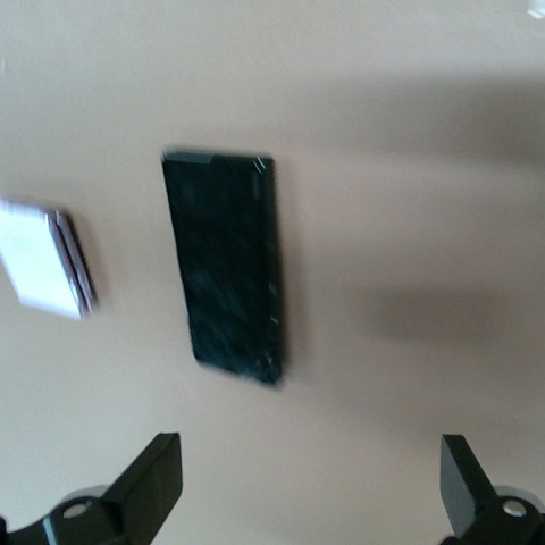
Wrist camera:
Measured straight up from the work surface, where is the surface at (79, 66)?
0 millimetres.

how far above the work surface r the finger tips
105 millimetres.

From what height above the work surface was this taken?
210 millimetres.

